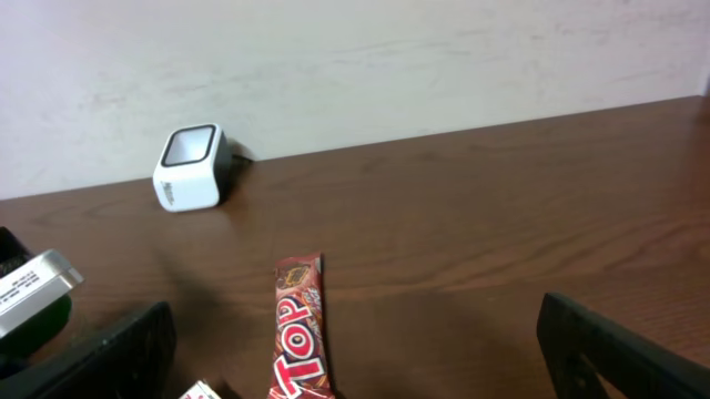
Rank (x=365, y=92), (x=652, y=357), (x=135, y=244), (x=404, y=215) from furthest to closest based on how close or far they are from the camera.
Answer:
1. (x=365, y=92)
2. (x=135, y=244)
3. (x=404, y=215)
4. (x=652, y=357)

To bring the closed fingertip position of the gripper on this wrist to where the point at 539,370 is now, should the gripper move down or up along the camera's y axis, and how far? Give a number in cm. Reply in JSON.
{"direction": "down", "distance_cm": 8.0}

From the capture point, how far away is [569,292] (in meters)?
0.285

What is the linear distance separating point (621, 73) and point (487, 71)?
205mm

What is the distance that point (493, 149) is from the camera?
514mm

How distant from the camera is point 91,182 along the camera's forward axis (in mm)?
642

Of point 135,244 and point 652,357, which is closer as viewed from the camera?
point 652,357

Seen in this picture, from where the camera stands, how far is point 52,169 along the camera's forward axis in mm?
629

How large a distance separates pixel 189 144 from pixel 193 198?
0.275 feet

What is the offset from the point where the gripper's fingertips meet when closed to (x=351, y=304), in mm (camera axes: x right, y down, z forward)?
(0, 58, 219)

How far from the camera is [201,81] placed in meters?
0.549

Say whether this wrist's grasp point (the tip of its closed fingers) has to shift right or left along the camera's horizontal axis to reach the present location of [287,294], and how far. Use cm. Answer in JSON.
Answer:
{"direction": "left", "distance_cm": 5.4}

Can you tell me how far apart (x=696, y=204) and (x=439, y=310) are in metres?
0.282

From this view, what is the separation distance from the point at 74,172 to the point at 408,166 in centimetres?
58.4

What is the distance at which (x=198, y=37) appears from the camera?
1.698 feet

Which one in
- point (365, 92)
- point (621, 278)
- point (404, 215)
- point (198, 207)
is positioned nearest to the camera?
point (621, 278)

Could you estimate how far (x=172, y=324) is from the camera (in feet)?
0.323

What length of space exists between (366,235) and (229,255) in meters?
0.156

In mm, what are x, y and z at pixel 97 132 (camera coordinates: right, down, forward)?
(-424, -109, 593)

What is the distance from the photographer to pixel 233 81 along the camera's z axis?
21.64 inches

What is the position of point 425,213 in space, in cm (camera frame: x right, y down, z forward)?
(8.4, 1.7, 40.9)

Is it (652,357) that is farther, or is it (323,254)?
(323,254)

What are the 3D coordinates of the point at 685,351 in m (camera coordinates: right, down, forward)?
(0.215, 0.100, 0.231)

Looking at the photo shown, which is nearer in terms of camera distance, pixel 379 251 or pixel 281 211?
pixel 379 251

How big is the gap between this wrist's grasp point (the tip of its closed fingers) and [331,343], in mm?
205

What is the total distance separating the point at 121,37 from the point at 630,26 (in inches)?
28.80

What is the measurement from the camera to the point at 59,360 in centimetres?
6.7
